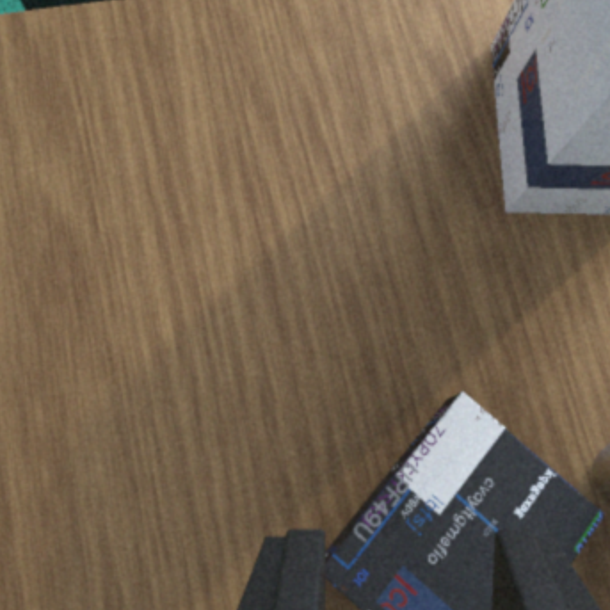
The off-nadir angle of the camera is 14°.
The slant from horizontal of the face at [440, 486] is 0°.
